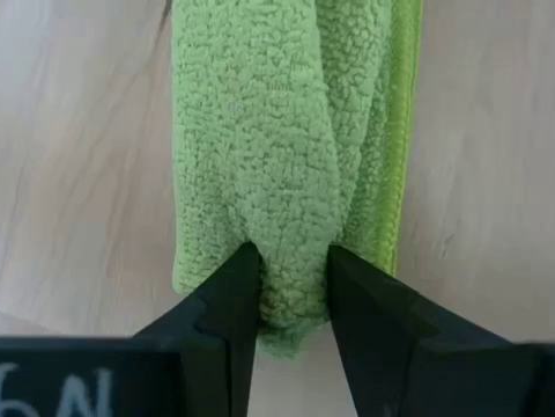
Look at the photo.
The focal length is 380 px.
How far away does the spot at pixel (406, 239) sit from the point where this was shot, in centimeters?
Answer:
10.4 cm
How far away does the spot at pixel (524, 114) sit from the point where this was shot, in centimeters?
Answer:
10.0 cm
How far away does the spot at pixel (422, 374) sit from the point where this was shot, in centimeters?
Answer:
5.8 cm
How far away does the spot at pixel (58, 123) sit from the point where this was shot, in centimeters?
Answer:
11.2 cm
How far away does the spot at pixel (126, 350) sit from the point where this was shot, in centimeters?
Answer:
3.4 cm
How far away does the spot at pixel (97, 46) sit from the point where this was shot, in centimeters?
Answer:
11.1 cm
